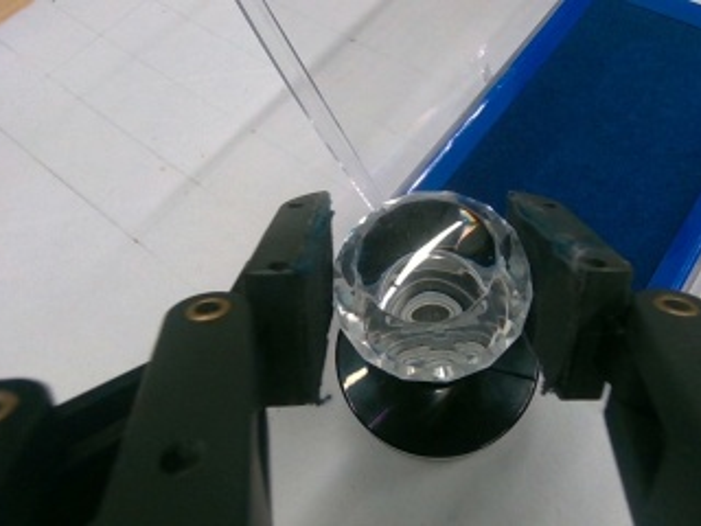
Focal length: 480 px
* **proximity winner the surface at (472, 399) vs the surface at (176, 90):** surface at (472, 399)
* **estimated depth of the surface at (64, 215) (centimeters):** 19
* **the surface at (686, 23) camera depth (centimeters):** 16
